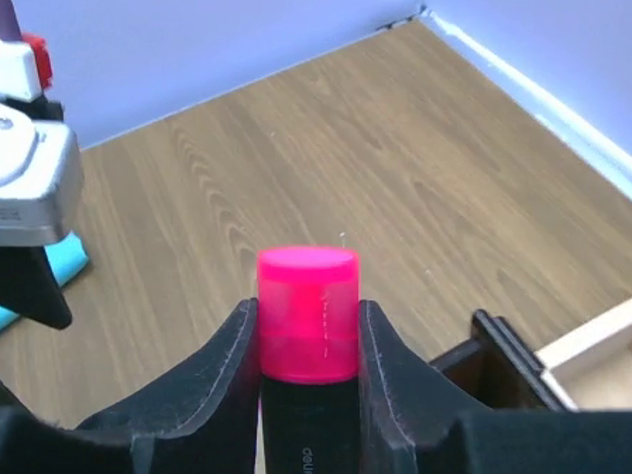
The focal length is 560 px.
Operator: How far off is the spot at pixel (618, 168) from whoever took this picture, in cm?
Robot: 49.3 cm
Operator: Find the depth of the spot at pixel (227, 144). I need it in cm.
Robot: 57.8 cm
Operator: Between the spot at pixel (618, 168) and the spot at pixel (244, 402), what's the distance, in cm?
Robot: 49.4 cm
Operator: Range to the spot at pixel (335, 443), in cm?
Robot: 13.2 cm
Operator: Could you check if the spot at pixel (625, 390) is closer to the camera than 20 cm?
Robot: no
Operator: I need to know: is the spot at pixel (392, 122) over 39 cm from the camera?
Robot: yes
